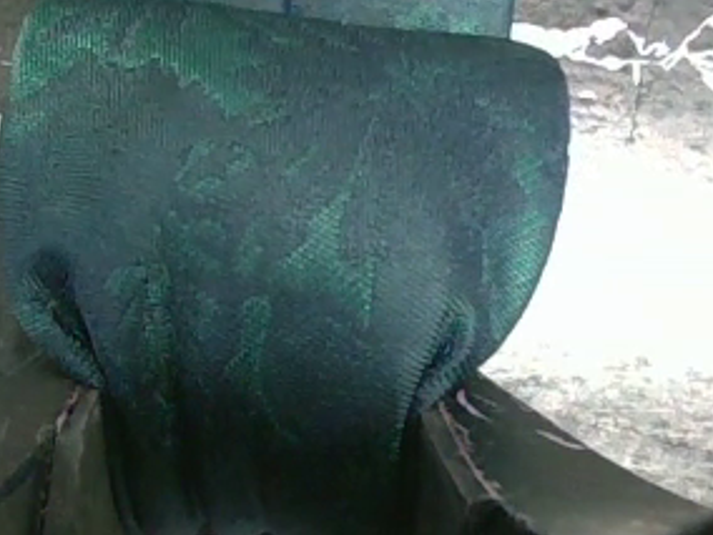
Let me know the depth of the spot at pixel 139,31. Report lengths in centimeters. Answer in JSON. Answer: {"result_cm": 10.5}
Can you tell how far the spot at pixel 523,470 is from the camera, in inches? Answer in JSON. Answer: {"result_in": 3.4}
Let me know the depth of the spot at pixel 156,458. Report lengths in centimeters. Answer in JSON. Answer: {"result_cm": 10.7}
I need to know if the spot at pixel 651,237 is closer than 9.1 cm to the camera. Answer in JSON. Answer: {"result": false}
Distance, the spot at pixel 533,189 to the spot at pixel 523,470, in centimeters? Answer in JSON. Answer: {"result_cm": 3.2}
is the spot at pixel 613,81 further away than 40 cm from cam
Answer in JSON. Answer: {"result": false}
